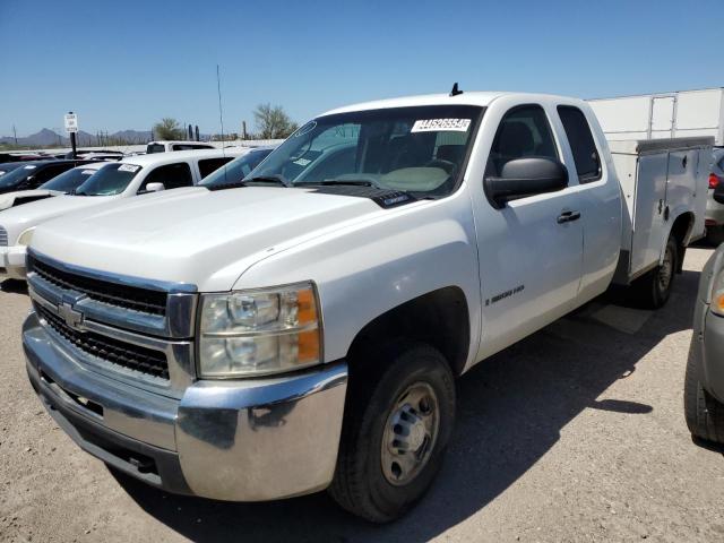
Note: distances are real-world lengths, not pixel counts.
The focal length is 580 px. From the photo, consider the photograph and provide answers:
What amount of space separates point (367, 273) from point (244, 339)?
1.80ft

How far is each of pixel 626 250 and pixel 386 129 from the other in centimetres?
216

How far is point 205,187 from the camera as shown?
3785 millimetres

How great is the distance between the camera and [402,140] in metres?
3.40

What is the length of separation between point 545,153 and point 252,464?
2707 mm

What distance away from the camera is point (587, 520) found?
2641mm

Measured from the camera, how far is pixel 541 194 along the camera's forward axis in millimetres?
3279

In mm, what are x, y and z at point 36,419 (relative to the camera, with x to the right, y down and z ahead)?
(-2114, 960, 3746)

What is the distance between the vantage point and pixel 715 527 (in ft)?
8.46

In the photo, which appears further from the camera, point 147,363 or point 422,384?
point 422,384

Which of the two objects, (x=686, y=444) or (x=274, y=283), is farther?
(x=686, y=444)

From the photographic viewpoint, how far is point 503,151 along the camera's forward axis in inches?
131

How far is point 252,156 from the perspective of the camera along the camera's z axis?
7750 millimetres

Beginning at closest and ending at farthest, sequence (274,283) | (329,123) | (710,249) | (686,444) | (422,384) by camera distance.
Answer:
(274,283), (422,384), (686,444), (329,123), (710,249)

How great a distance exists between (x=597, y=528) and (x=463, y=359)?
96 centimetres

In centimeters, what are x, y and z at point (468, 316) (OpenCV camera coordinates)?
(53, 22, 286)

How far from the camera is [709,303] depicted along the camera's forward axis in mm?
2891

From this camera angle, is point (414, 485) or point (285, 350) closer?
point (285, 350)

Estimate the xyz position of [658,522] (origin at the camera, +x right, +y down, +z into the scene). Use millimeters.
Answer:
(1352, 1141, 2625)

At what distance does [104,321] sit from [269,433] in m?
0.83

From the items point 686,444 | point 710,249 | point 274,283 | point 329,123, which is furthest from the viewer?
point 710,249

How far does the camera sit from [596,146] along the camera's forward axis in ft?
13.7

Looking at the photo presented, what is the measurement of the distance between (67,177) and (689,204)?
8770mm
